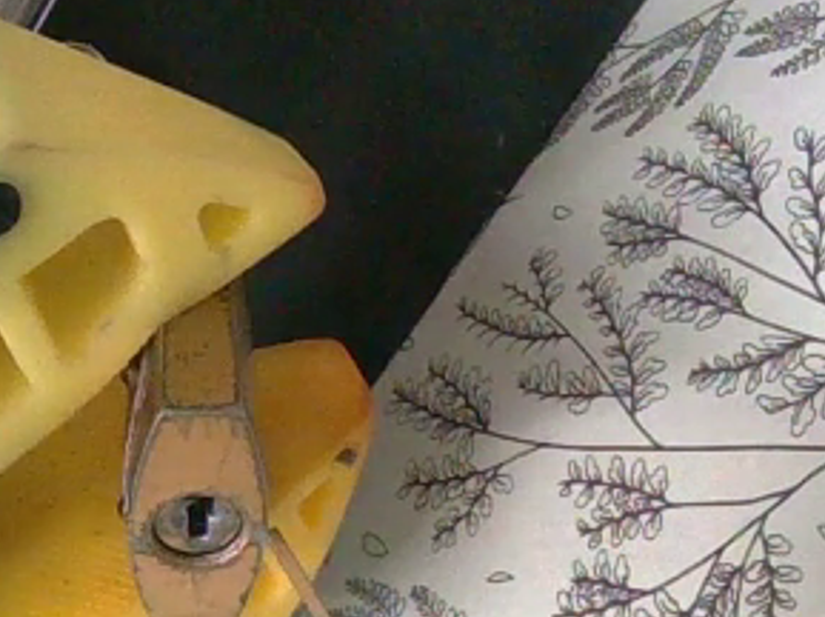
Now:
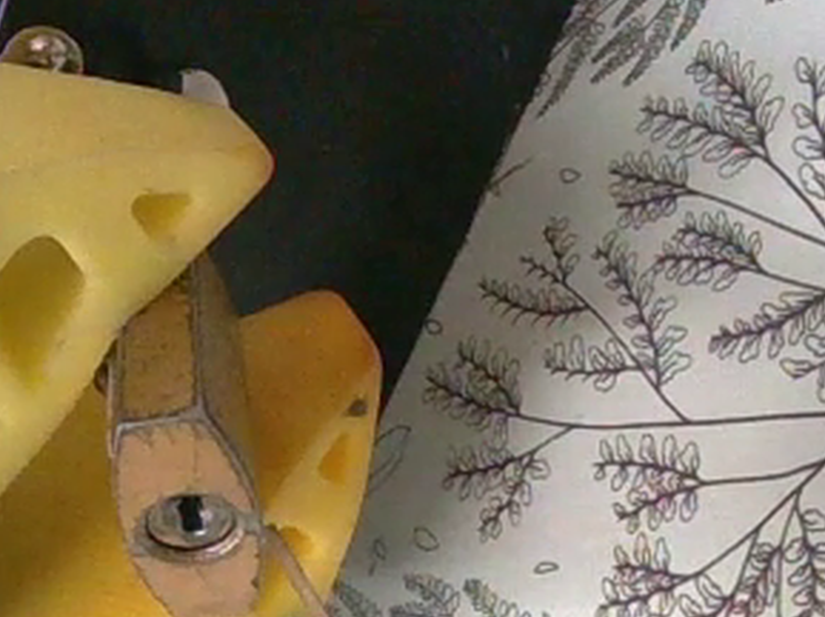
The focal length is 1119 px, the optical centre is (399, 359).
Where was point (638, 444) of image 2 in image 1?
[607, 465]
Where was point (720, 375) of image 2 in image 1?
[696, 406]
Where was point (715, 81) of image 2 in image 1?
[715, 140]
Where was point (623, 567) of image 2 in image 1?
[581, 580]
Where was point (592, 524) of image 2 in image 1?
[553, 538]
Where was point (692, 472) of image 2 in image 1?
[659, 494]
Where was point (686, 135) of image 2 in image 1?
[682, 186]
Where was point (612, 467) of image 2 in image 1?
[578, 485]
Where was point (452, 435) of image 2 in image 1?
[414, 447]
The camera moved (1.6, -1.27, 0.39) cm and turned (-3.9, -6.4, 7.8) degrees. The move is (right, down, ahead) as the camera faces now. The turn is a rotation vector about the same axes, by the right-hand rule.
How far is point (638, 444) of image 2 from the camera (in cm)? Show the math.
In image 1: (607, 465)
Lens distortion: small
Without the rotation = (607, 465) rotated by (3.9, 6.4, -7.8) degrees = (746, 352)
Shift in x = 746 - 638 = 108 px
Pixels from centre = 746 - 399 = 347 px
Depth = (focal length * move right - pixels from centre * move ahead) / shift = (1119 * 1.6 - 347 * 0.39) / 108 = (1790.4 - 135.33) / 108 = 1655.07 / 108 = 15.3 cm
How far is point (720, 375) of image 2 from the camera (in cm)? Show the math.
In image 1: (696, 406)
Lens distortion: small
Without the rotation = (696, 406) rotated by (3.9, 6.4, -7.8) degrees = (833, 279)
Shift in x = 833 - 720 = 113 px
Pixels from centre = 833 - 399 = 434 px
Depth = (focal length * move right - pixels from centre * move ahead) / shift = (1119 * 1.6 - 434 * 0.39) / 113 = (1790.4 - 169.26) / 113 = 1621.14 / 113 = 14.3 cm
